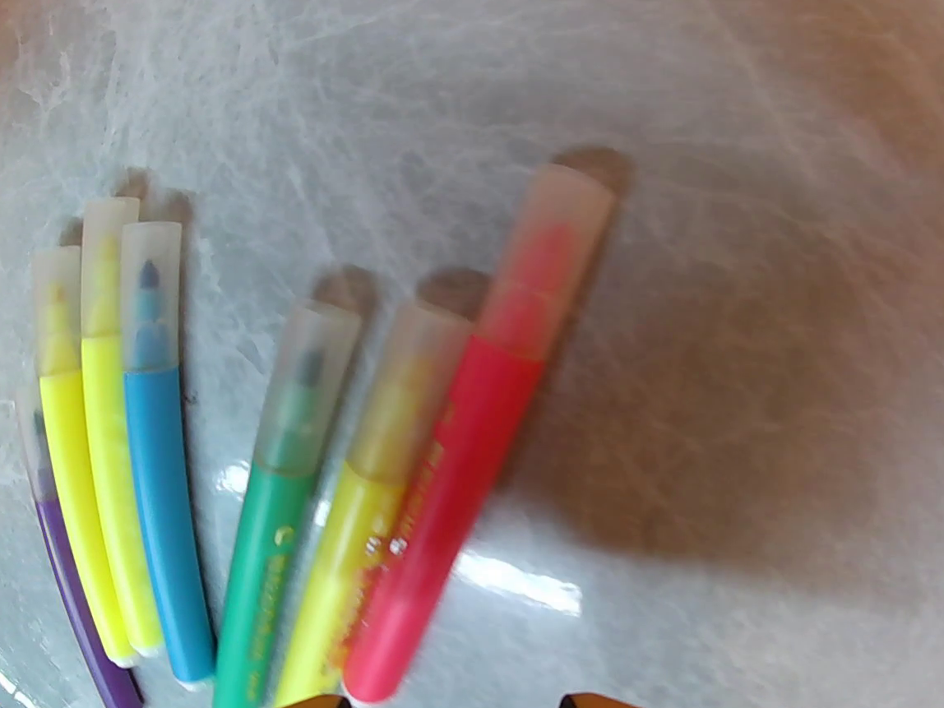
> Suppose a bug flipped the camera feed horizontally. Would the blue pen at pixel (149, 247) then show up to the right or left of the red pen at pixel (565, 215)?
a: right b: left
a
> Should the camera pan right to bring the yellow pen at pixel (104, 215) to the centre of the shot?
a: no b: yes
a
> If fog creeps into the image from the top edge, which of the green pen at pixel (321, 335) or the yellow pen at pixel (104, 215) is swallowed first?
a: the green pen b: the yellow pen
b
> Does a band rising from the image's bottom edge touch the yellow pen at pixel (104, 215) before it touches the green pen at pixel (321, 335)?
a: no b: yes
a
> Tap the yellow pen at pixel (104, 215) on its right side, camera view. Does the yellow pen at pixel (104, 215) end up closer or farther, relative to the green pen at pixel (321, 335)?
a: closer b: farther
b
> If someone blew on the blue pen at pixel (149, 247) from the side facing the middle of the photo, which way would it drift in the image, left or right?
a: right b: left
b
